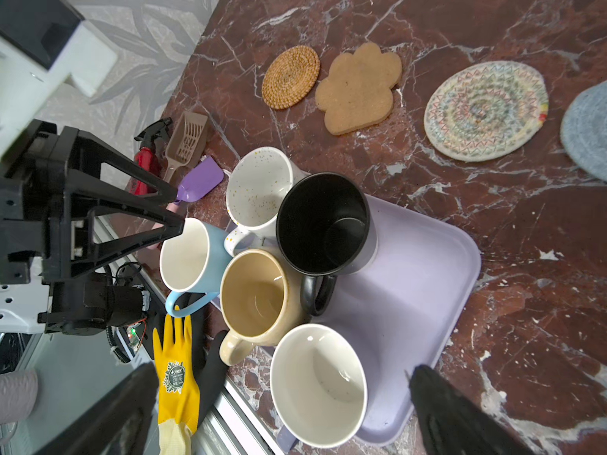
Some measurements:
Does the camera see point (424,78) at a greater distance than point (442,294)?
Yes
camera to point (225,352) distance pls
Roughly 26.9 cm from the viewpoint.
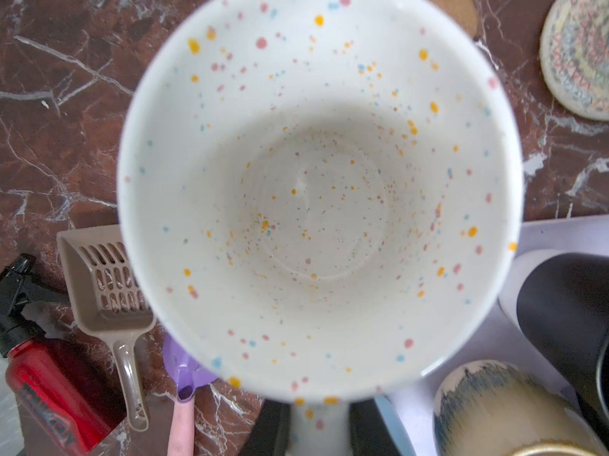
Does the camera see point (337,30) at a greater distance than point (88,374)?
No
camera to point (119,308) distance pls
Roughly 28.2 cm from the viewpoint.
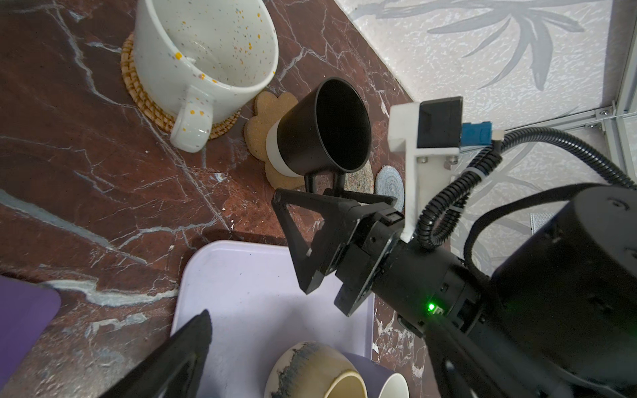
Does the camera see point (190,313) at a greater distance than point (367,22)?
No
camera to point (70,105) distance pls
Roughly 17.2 cm from the viewpoint.
